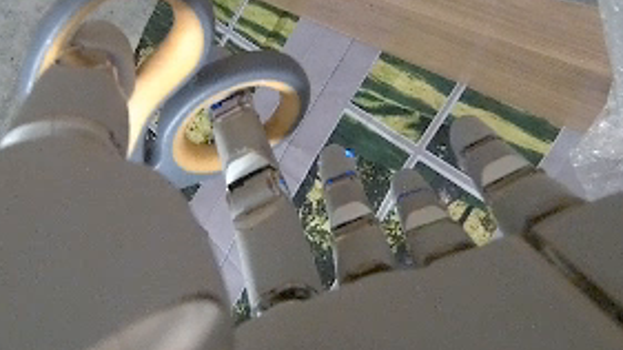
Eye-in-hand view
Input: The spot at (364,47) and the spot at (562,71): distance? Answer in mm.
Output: 310 mm or so.
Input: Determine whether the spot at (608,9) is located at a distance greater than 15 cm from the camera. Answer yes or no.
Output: Yes.
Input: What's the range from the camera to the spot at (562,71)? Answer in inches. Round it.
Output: Looks like 15 in.
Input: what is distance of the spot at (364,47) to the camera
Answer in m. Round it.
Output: 0.66 m.
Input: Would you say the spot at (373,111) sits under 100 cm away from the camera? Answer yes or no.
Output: Yes.
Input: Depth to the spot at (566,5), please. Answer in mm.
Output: It's about 289 mm away.
